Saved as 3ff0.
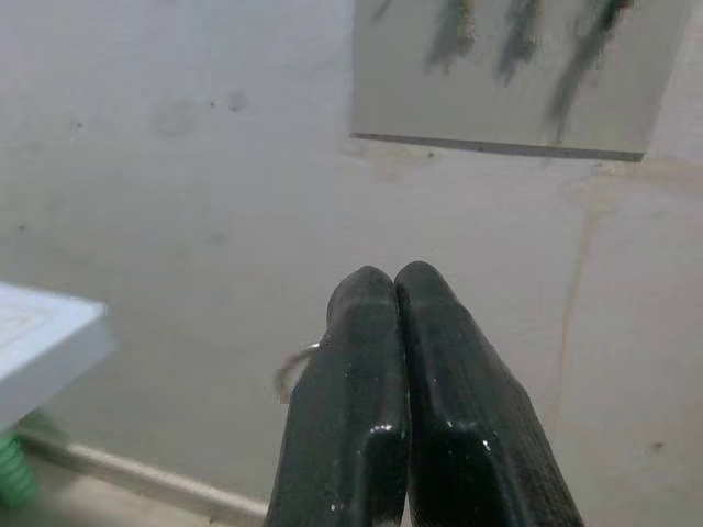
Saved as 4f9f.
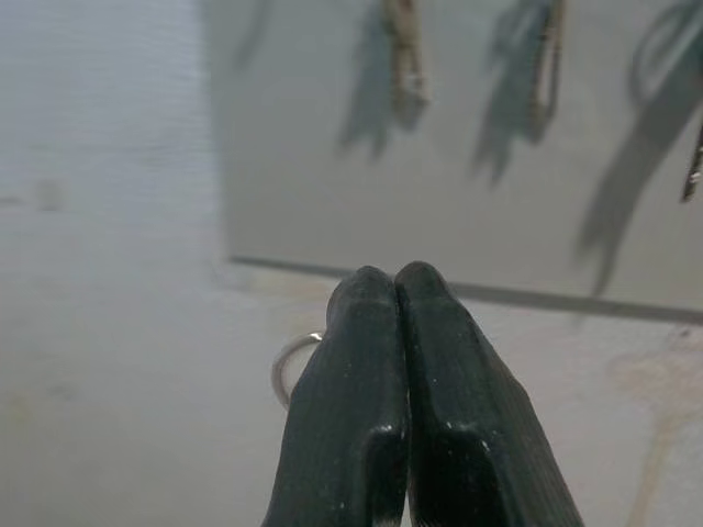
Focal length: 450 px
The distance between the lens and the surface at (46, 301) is 33.6 cm.
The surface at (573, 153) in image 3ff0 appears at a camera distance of 42.8 cm.
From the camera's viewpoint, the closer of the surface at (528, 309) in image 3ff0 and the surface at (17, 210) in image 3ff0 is the surface at (528, 309) in image 3ff0.
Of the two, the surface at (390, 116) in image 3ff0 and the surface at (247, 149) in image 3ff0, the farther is the surface at (247, 149) in image 3ff0.
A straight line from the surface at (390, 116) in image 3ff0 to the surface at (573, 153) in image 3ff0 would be 18.6 cm long.
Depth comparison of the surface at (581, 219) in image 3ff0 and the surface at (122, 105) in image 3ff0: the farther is the surface at (122, 105) in image 3ff0.
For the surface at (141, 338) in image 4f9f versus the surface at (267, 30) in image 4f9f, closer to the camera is the surface at (267, 30) in image 4f9f.
